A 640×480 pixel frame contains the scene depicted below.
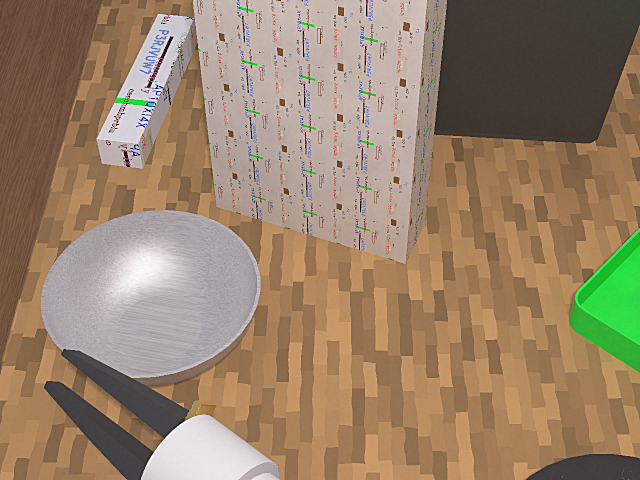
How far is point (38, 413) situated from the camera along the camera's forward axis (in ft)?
2.766

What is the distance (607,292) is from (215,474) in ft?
1.450

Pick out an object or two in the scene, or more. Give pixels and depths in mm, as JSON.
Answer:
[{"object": "bowl", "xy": [153, 295], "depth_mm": 923}]

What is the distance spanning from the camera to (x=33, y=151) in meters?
2.158

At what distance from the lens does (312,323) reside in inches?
35.63

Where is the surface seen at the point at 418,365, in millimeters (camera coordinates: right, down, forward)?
(84, 107, 873)

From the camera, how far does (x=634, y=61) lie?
115.7 centimetres

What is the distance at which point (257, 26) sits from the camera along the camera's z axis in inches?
32.32

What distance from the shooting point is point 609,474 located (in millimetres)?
787

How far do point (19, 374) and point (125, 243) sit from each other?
0.147 meters

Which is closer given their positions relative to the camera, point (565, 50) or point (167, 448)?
point (167, 448)

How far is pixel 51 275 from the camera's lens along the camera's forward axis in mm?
870

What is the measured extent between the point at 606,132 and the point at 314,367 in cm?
42.8

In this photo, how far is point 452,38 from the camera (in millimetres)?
937

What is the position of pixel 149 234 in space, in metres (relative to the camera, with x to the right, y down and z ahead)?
(-0.155, -0.005, 0.929)

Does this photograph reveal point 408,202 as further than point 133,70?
No

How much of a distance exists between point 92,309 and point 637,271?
19.45 inches
